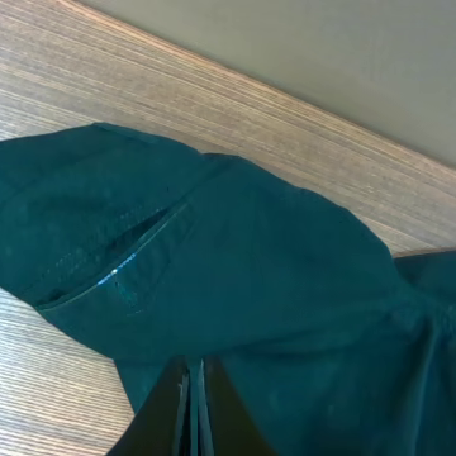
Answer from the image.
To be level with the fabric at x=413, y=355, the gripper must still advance 15.9 cm.
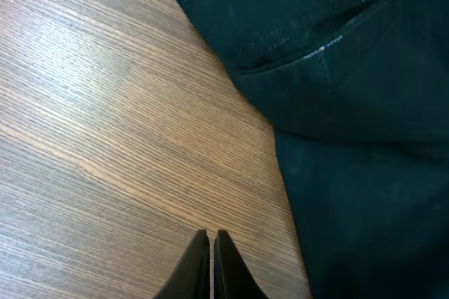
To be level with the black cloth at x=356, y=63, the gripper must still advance 10.5 cm.
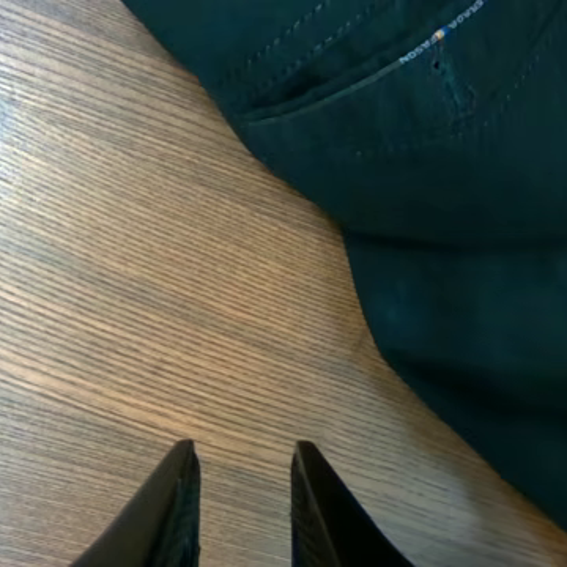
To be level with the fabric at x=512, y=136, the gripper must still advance 7.2 cm.
